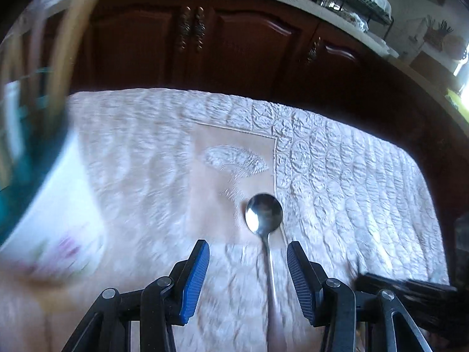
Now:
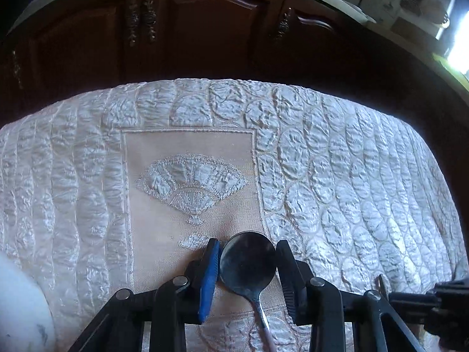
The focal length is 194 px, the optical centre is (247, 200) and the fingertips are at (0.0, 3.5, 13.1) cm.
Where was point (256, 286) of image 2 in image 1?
[267, 227]
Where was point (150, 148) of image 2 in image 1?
[210, 136]
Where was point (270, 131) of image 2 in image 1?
[287, 139]
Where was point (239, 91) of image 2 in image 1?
[271, 110]
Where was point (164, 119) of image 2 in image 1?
[222, 120]
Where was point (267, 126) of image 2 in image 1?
[285, 136]
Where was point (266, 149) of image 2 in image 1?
[283, 150]
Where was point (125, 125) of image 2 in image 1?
[197, 118]
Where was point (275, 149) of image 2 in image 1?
[289, 151]
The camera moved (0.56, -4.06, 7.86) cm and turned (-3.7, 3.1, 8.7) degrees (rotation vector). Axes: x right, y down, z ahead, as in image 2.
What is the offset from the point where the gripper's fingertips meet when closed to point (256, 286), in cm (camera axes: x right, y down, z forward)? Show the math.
Match in image 1: (267, 227)
Lens distortion: too large to triangulate
Estimated depth ≈ 11.0 cm
Right of the camera ≈ 0.6 cm
Down from the camera ≈ 5.2 cm
Offset = (right, down, depth) - fingertips = (0.6, 5.2, 11.0) - (0.0, 3.5, 13.1) = (0.6, 1.7, -2.1) cm
Is that point where the fingertips would close? maybe
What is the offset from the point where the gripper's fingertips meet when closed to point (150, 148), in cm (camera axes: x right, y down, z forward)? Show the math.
Match in image 1: (210, 136)
Lens distortion: too large to triangulate
Estimated depth ≈ 12.2 cm
Right of the camera ≈ -6.9 cm
Down from the camera ≈ -3.6 cm
Offset = (right, down, depth) - fingertips = (-6.9, -3.6, 12.2) - (0.0, 3.5, 13.1) = (-6.9, -7.1, -0.9) cm
Is that point where the fingertips would close? no
